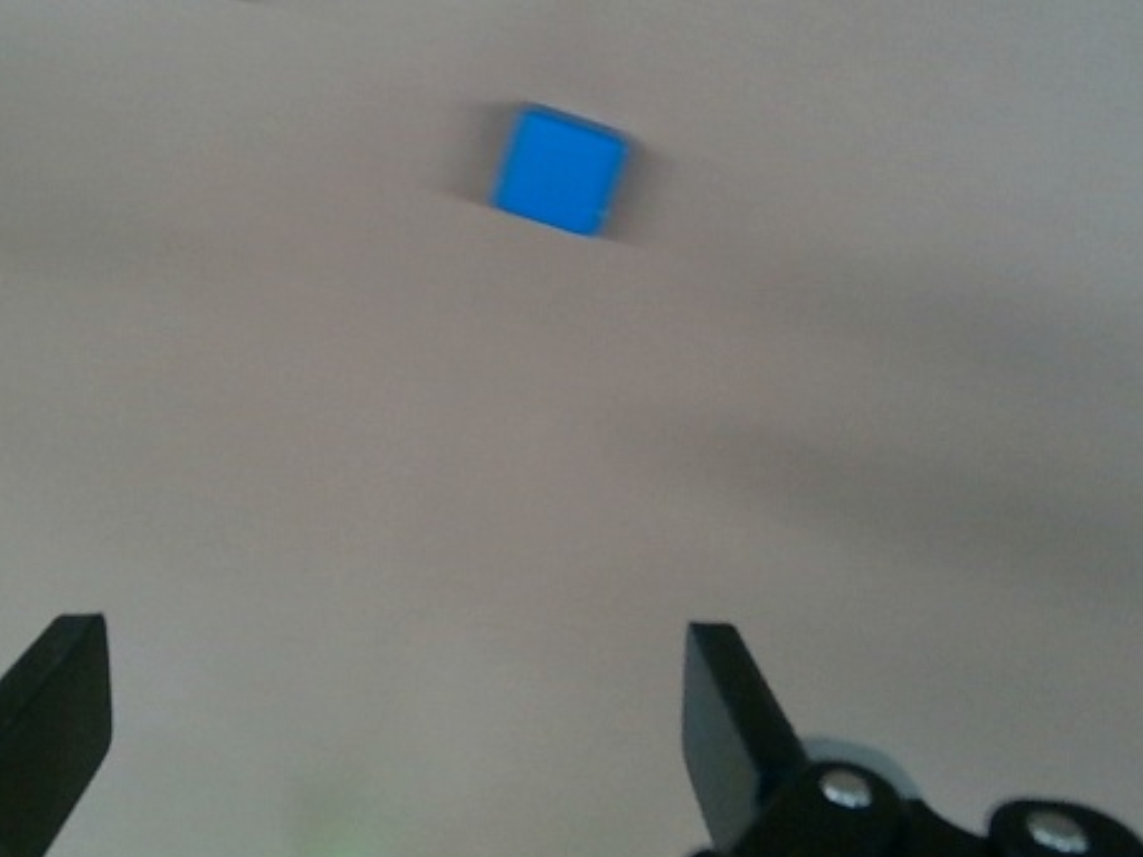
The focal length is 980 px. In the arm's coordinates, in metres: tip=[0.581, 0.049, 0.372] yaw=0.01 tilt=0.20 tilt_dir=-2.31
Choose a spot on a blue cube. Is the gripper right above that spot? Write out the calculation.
Blue cube: at (561, 171)
Spot straight below the gripper: (538, 219)
Offset right in the image ≈ 0.013 m
Offset up in the image ≈ 0.033 m
Image right, in the arm's axes = (cos(yaw), sin(yaw)) = (cos(0.01), sin(0.01)) = (1.000, 0.010)
Image up, in the arm's axes = (-sin(yaw), cos(yaw)) = (-0.010, 1.000)
Move = offset right * image right + offset up * image up = 0.013 * (1.000, 0.010) + 0.033 * (-0.010, 1.000) = (0.013, 0.033) m
New position = tip + move = (0.581, 0.049) + (0.013, 0.033) = (0.594, 0.082) m
Length of the move = sqrt(0.013^2 + 0.033^2) = 0.035 m
Lined up (within 0.02 m)? 0.035 >= 0.02, so no
